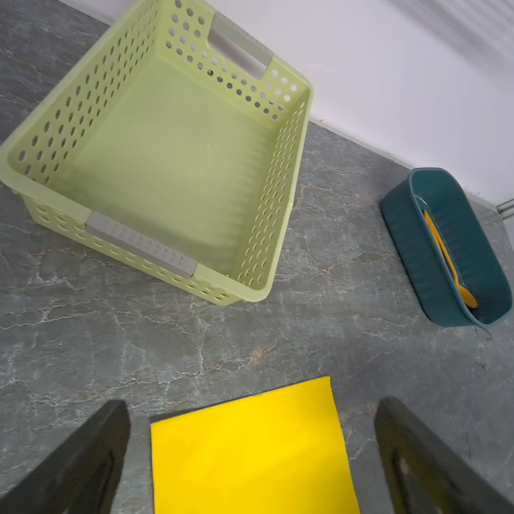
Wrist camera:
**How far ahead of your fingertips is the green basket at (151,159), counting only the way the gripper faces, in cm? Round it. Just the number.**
27

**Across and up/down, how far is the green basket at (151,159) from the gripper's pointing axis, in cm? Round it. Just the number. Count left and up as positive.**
(10, 3)

